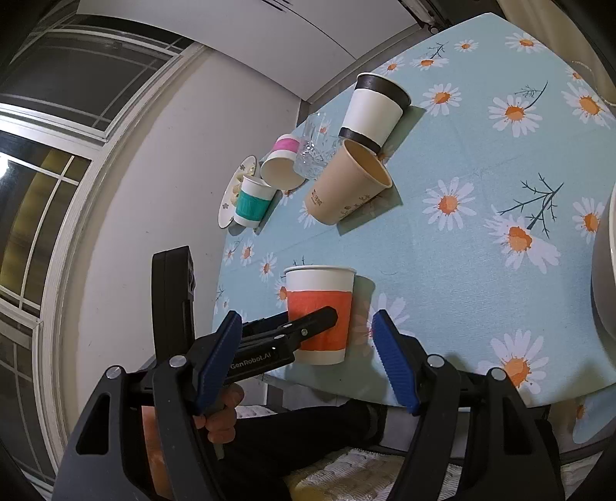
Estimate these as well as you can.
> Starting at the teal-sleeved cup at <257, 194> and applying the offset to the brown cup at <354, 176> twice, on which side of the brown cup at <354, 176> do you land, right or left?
right
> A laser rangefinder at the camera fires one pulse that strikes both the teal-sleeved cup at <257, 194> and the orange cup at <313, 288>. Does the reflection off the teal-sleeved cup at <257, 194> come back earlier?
no
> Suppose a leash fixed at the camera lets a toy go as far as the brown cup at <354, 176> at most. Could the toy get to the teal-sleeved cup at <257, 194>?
no
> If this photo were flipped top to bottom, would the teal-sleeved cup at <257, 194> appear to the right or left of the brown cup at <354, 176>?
left
